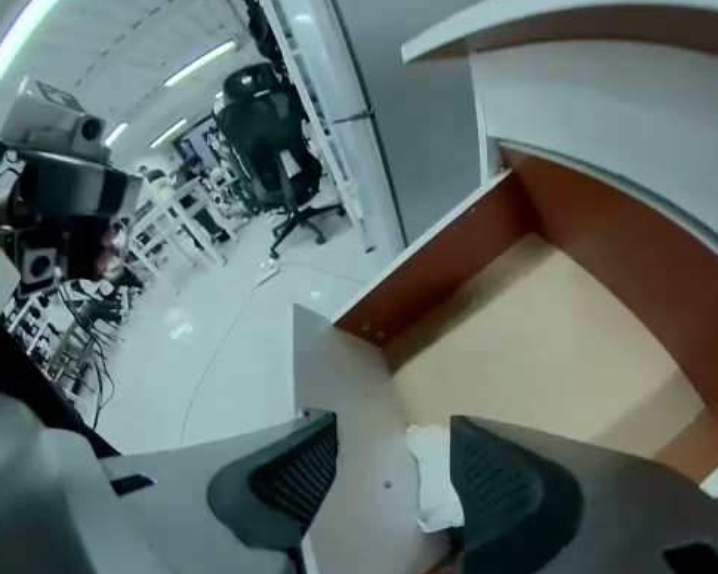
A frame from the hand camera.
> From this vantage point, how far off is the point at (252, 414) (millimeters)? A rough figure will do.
Roughly 942 millimeters.
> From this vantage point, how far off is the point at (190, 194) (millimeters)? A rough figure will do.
Roughly 1805 millimeters.
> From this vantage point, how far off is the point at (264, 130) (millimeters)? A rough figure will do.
Roughly 1157 millimeters.
